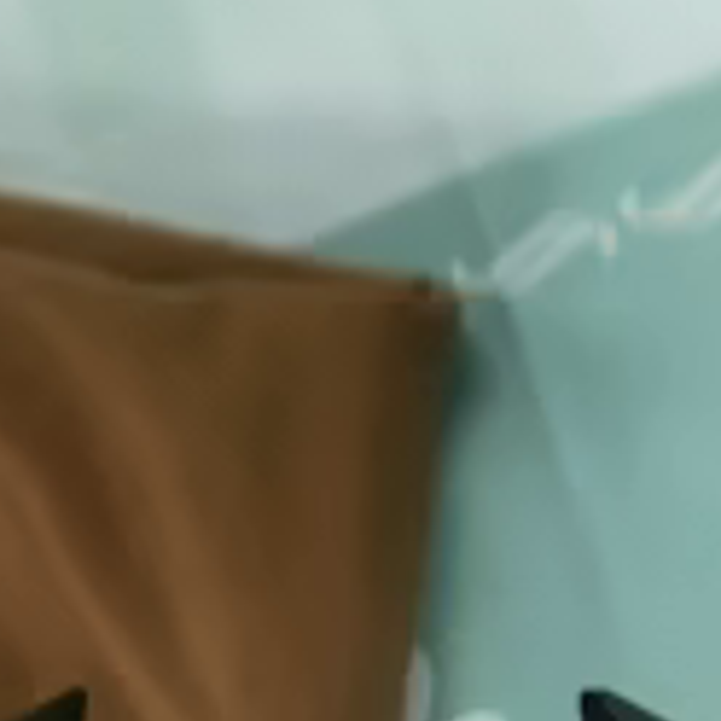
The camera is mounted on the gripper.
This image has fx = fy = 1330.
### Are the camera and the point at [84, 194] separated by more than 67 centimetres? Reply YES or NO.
NO

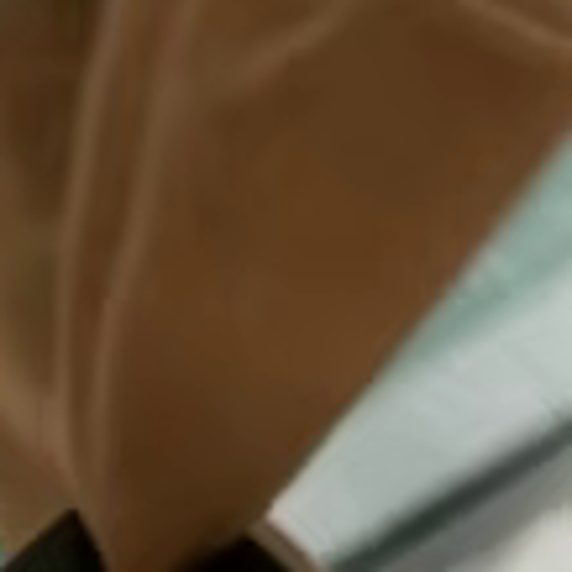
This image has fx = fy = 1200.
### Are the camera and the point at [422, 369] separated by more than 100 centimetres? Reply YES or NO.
NO

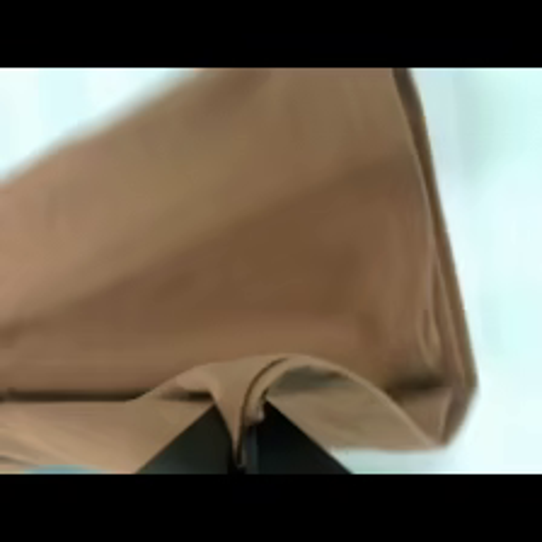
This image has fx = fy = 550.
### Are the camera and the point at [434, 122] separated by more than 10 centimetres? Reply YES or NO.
YES

